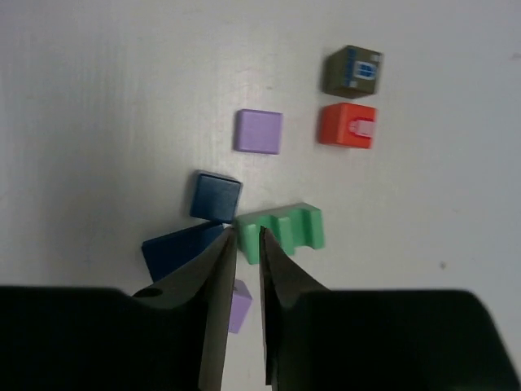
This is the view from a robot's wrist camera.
Question: Sliding the blue block near (216, 195) away from the green stepped block near (295, 224)? Push it left or right, as the camera sees it?
Answer: Left

Question: If this photo were flipped upside down, would the green stepped block near (295, 224) appear above the purple block near (259, 128)?
Answer: Yes

Question: Seen from the camera, does reaching the green stepped block near (295, 224) from its right put the hand between the blue block near (216, 195) and the green stepped block near (295, 224)?
Answer: No

